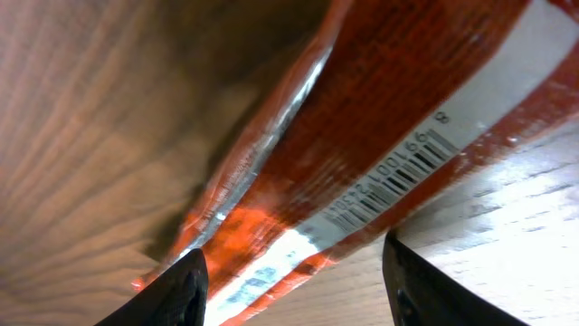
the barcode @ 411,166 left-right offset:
right 0.030 m
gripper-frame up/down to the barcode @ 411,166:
up 0.041 m
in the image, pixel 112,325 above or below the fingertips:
below
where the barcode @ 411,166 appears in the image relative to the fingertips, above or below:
above
